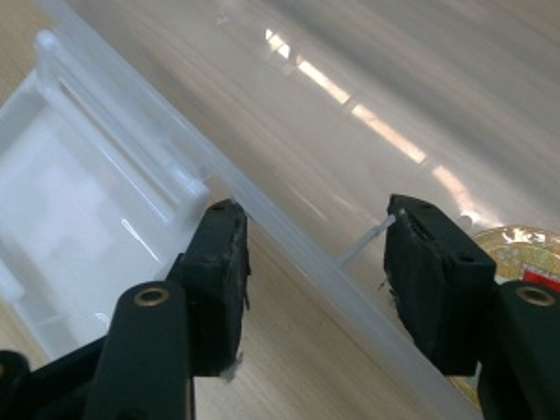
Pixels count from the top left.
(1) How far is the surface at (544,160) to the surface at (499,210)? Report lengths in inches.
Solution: Measured point to point, the surface at (544,160) and the surface at (499,210) are 1.3 in apart.
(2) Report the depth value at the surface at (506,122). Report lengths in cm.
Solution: From the lens, the surface at (506,122) is about 19.2 cm away.
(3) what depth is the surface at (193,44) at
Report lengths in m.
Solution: From where the picture was taken, the surface at (193,44) is about 0.216 m away.
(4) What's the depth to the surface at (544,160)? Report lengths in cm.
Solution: In this image, the depth of the surface at (544,160) is roughly 18.5 cm.
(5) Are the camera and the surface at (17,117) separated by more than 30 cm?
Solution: No.
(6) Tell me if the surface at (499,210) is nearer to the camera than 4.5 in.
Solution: No.
